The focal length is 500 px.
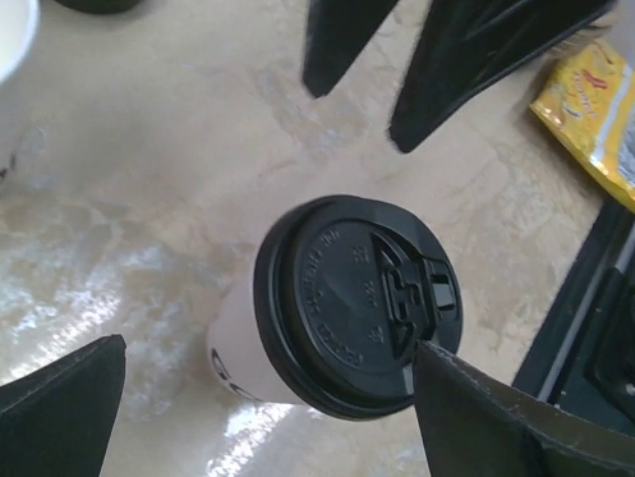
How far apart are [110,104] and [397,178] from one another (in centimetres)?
21.2

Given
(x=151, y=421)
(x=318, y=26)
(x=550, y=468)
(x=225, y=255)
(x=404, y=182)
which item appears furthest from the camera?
(x=404, y=182)

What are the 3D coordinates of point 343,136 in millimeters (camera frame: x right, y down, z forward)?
(19, -76, 381)

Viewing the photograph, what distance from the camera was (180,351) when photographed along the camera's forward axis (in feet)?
0.88

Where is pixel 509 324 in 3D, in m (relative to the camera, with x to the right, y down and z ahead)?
(0.151, 0.068, 0.396)

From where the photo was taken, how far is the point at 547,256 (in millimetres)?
448

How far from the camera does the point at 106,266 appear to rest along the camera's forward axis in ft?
0.87

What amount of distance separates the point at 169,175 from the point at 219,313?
9.4cm

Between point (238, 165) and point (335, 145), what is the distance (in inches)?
3.26

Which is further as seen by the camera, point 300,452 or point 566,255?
point 566,255

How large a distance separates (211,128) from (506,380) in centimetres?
28.0

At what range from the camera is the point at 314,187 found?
0.35 metres

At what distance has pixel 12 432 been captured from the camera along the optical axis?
0.271 ft

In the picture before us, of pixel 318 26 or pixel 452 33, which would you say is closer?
pixel 452 33

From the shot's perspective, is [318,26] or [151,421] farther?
[151,421]

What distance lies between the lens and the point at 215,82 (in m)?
0.34

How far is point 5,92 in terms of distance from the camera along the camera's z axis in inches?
6.80

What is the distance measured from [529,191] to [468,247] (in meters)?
0.11

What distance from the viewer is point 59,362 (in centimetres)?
11.4

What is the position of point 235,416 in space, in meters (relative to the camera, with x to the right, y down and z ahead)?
(-0.045, 0.098, 0.268)

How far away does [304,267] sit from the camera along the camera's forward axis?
0.18 metres

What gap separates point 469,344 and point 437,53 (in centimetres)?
26.7

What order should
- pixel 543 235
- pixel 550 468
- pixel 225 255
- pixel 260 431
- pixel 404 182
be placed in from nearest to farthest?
1. pixel 550 468
2. pixel 260 431
3. pixel 225 255
4. pixel 404 182
5. pixel 543 235
